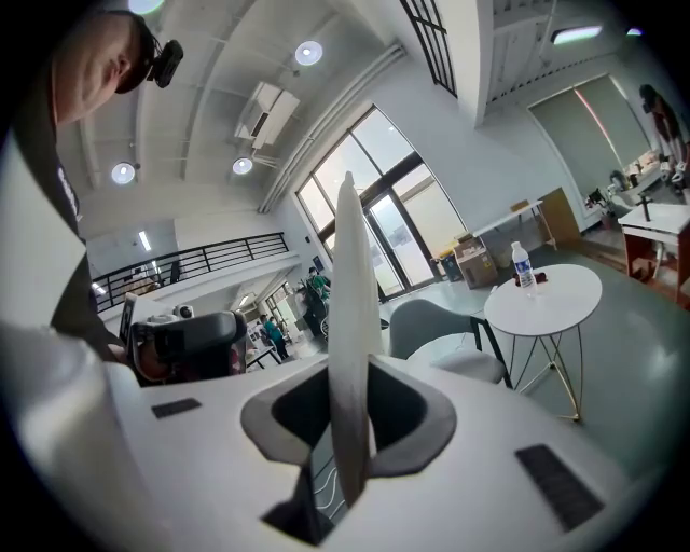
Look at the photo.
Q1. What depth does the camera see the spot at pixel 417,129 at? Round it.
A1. It's roughly 93 inches from the lens.

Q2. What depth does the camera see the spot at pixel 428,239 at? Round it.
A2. It's roughly 125 inches from the lens.

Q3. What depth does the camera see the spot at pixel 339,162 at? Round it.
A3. It's roughly 144 inches from the lens.

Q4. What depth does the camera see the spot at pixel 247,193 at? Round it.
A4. It's roughly 175 inches from the lens.

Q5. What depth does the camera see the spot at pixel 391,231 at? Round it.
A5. It's roughly 139 inches from the lens.

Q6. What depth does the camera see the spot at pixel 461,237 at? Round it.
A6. It's roughly 93 inches from the lens.

